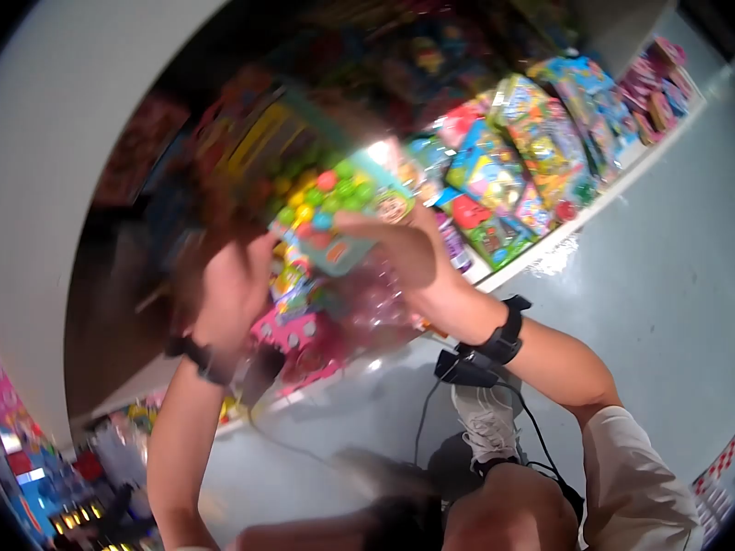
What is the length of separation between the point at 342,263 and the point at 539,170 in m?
0.272

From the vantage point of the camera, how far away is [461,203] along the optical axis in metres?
0.342

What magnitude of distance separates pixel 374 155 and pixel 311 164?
5.8 cm

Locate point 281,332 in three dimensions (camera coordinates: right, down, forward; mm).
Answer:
(-154, 101, 483)

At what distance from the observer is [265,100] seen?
0.201 meters

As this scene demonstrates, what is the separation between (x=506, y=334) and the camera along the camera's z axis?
9.02 inches

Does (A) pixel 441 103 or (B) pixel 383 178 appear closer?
(B) pixel 383 178

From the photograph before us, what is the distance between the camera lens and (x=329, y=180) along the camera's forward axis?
0.228 m

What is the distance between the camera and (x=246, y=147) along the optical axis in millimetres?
221

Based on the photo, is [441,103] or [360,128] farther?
[441,103]

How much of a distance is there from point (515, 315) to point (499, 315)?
2.1 centimetres

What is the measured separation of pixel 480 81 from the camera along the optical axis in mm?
286

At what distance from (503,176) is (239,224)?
0.322 m

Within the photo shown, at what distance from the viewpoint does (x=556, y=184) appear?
0.303 metres

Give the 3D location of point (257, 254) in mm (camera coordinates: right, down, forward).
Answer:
(-109, -21, 265)

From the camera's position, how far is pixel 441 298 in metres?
0.231

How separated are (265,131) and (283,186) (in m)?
0.054

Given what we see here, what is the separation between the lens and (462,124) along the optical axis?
12.30 inches

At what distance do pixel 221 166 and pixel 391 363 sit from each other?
45.4 cm

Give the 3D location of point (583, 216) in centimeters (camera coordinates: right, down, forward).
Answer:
(31.8, -8.8, 32.0)
